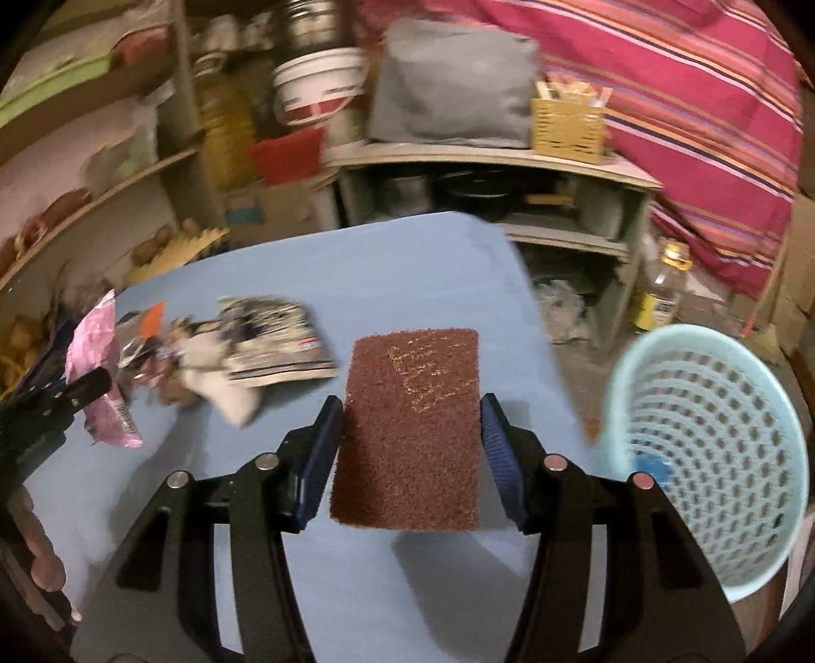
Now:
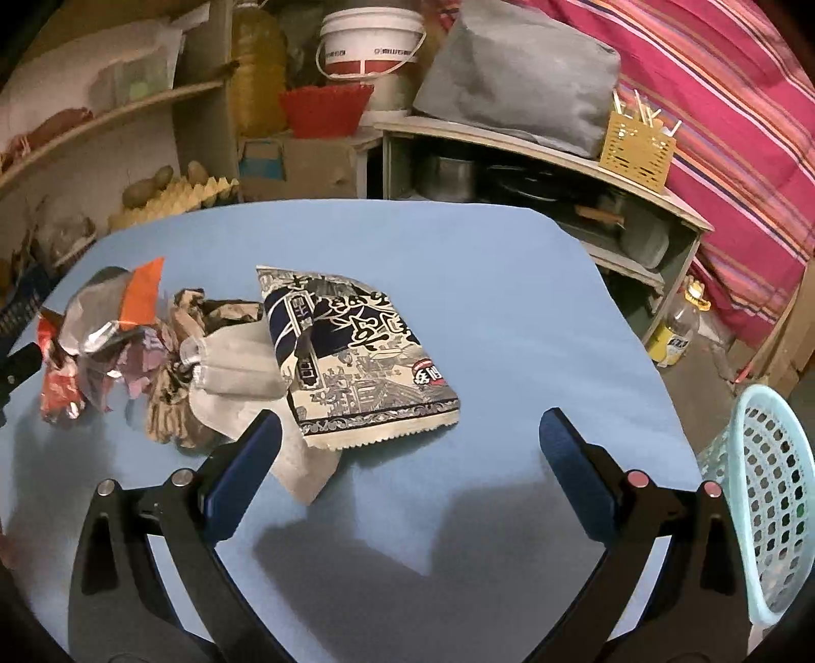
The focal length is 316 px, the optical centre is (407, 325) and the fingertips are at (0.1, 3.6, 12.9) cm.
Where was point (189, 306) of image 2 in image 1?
[181, 326]
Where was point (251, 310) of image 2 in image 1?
[219, 325]
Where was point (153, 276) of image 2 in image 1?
[158, 313]
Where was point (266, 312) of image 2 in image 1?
[224, 325]
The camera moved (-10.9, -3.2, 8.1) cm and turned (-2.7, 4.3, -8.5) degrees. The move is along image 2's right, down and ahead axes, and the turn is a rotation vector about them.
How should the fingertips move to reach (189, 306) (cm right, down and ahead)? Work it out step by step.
In image 1: (181, 326)
Lens distortion: too large to triangulate
Estimated depth ≈ 14.5 cm
Right of the camera ≈ -12.1 cm
Down from the camera ≈ -1.1 cm
From the fingertips = (right, down, depth) - fingertips = (-12.1, -1.1, 14.5) - (0.1, 3.6, 12.9) = (-12.2, -4.7, 1.6) cm
If I closed now, would that point be between the fingertips? no
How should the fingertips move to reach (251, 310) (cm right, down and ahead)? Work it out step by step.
In image 1: (219, 325)
Lens distortion: too large to triangulate
Estimated depth ≈ 17.5 cm
Right of the camera ≈ -9.4 cm
Down from the camera ≈ -0.9 cm
From the fingertips = (right, down, depth) - fingertips = (-9.4, -0.9, 17.5) - (0.1, 3.6, 12.9) = (-9.5, -4.5, 4.6) cm
If I closed now, would that point be between the fingertips? no
